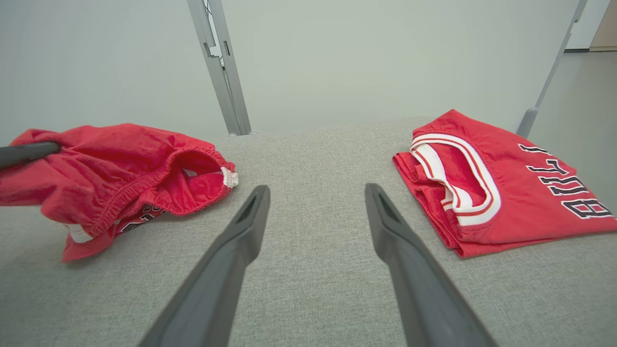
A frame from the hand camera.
### I'd like the distance from the camera to pixel x=406, y=126. [cm]
44.8

### Roughly how far is pixel x=88, y=55 from pixel x=359, y=220 in the actual scene in cm?
82.7

### Which one is deeper in the image, pixel x=359, y=220 or pixel x=236, y=234?
pixel x=359, y=220

### If you measured from the camera, would pixel x=87, y=300 or pixel x=499, y=14 be closer?
pixel x=87, y=300

### Compute the depth of pixel x=544, y=20 in camera coordinates. [cm]
62.1

### Quick check: how far is pixel x=236, y=234 from pixel x=544, y=20 in cm?
98.4

